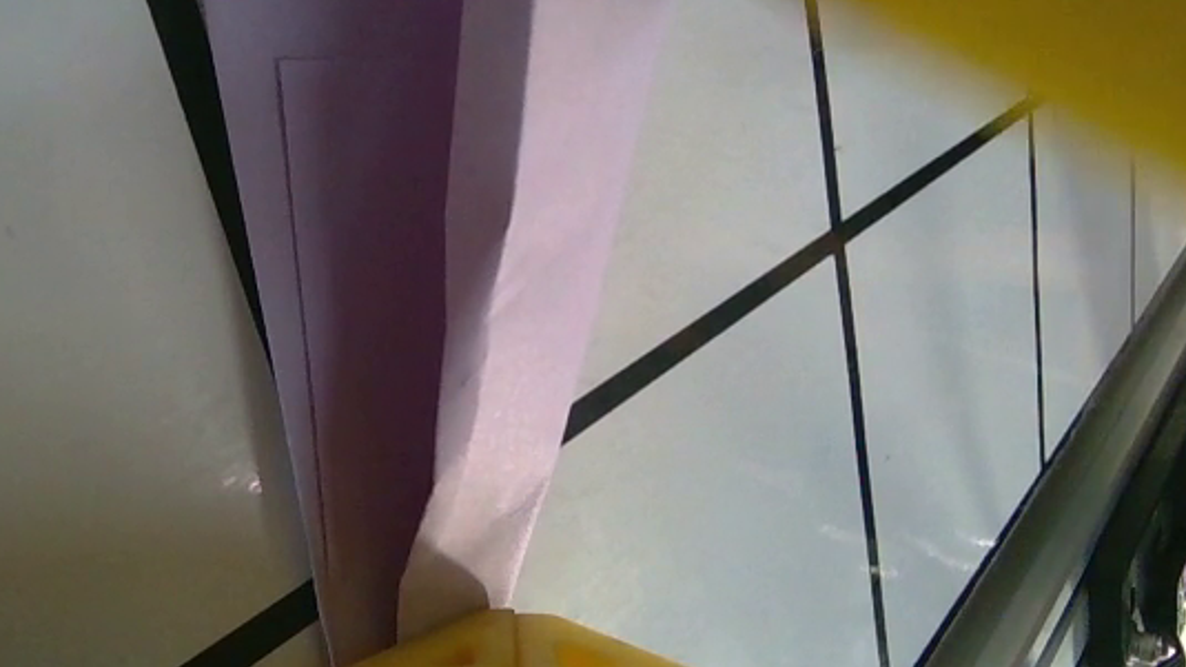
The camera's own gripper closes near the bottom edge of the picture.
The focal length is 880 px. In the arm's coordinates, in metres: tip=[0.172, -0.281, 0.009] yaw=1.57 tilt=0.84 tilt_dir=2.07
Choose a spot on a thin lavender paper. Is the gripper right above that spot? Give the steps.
Thin lavender paper: at (455, 247)
Spot straight below the gripper: (486, 650)
Error right in the picture ≈ -0.007 m
Error up in the picture ≈ 0.044 m
Picture right, in the arm's axes = (cos(yaw), sin(yaw)) = (cos(1.57), sin(1.57)) = (0.001, 1.000)
Picture up, in the arm's axes = (-sin(yaw), cos(yaw)) = (-1.000, 0.001)
Move = error right × picture right + error up × picture up = -0.007 × (0.001, 1.000) + 0.044 × (-1.000, 0.001) = (-0.044, -0.007) m
Goal = tip + move = (0.172, -0.281) + (-0.044, -0.007) = (0.128, -0.288) m
Distance to move = √((-0.044)² + (-0.007)²) = 0.045 m
Lined up (within 0.02 m)? 0.045 ≥ 0.02, so no
